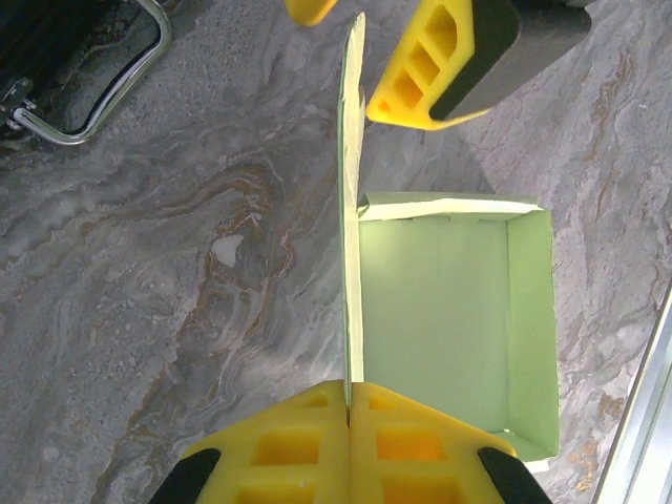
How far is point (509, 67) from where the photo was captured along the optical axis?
105 millimetres

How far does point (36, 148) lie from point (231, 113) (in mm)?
126

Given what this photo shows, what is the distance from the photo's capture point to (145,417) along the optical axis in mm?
270

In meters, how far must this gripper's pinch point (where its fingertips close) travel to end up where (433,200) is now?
0.15

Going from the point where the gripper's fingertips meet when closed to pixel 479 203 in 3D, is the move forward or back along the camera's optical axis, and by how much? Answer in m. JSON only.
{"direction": "forward", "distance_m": 0.137}

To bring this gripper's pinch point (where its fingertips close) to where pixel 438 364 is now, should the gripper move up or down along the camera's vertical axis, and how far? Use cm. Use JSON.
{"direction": "down", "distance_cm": 3.5}

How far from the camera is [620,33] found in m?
0.27

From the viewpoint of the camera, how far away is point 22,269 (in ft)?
0.86

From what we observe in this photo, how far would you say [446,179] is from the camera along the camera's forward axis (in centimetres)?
26.9

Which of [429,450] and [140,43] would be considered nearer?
[429,450]

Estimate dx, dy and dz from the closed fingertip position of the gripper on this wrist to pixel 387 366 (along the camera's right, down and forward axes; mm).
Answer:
(28, 35, 161)

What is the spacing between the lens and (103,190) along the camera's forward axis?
0.858 feet

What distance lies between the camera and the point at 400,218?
25.4 cm

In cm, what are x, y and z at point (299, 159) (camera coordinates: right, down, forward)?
(-2.7, -6.0, 26.5)

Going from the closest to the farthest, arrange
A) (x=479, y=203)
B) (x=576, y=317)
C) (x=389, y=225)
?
(x=479, y=203) → (x=389, y=225) → (x=576, y=317)

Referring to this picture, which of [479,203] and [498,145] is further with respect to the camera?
[498,145]

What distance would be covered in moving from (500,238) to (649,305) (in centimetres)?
11.9

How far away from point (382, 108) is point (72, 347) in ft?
0.83

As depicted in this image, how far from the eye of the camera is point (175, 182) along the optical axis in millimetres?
263

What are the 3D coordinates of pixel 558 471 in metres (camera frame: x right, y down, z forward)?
(0.151, 0.152, 0.283)

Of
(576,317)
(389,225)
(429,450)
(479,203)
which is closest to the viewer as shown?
(429,450)

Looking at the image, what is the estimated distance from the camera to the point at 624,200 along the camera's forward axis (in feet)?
0.90

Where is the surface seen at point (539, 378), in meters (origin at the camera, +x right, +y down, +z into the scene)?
(0.119, 0.076, 0.246)

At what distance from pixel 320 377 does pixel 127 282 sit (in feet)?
0.46

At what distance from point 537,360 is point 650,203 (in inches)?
5.38

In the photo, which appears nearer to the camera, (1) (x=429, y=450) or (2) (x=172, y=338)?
(1) (x=429, y=450)

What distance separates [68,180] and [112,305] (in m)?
0.08
